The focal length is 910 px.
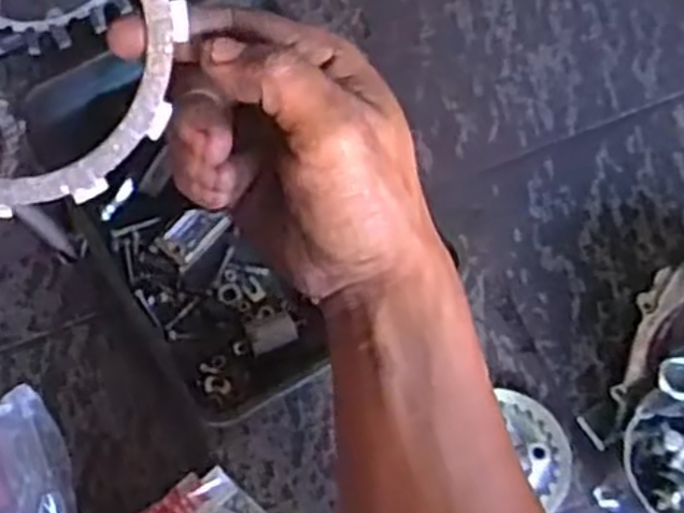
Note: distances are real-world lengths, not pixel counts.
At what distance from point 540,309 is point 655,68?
0.26 meters

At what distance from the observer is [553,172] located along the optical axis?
0.87 meters

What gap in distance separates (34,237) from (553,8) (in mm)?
536

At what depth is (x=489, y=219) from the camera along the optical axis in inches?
33.27

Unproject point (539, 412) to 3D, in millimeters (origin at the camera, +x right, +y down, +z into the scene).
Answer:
(155, 129, 769)

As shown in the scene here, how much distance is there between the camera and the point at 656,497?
70.9 centimetres

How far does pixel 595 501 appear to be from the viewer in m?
0.75

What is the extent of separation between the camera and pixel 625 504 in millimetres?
739

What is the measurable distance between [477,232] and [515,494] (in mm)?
490

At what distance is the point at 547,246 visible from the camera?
2.745 ft

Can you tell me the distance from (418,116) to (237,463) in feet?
1.18

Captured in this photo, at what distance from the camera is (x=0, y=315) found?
750 millimetres

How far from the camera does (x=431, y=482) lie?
1.174ft

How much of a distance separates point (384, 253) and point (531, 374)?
1.559ft

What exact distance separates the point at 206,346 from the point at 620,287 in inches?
14.05

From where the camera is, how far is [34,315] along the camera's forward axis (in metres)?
0.76

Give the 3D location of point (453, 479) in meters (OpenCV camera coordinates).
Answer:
(0.041, 0.087, 0.357)

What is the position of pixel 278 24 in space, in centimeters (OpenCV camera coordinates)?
(-2.6, -8.6, 34.4)
